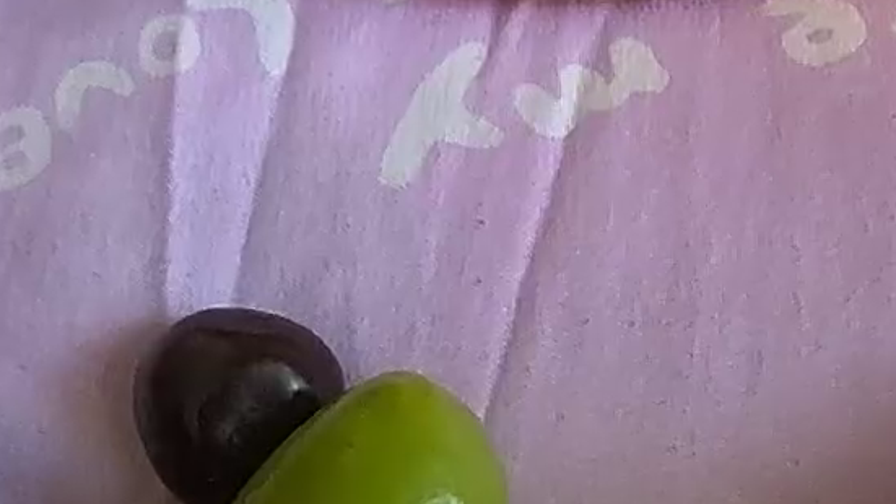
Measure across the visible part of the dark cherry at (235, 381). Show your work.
True size ≈ 2.7 cm
Opposite edges: (151, 467), (294, 322)
Size in pixels = √((294 − 151)² + (467 − 322)²) = 204 px
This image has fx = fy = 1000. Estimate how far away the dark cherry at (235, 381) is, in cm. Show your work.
Depth = focal length × true size ÷ size in pixels = 1000 × 2.7 ÷ 204 = 13.2 cm
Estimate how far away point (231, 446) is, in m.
0.125
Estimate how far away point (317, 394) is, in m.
0.128
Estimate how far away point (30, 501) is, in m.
0.144
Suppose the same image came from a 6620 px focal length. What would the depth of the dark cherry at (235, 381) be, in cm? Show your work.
Depth = focal length × true size ÷ size in pixels = 6620 × 2.7 ÷ 204 = 87.6 cm
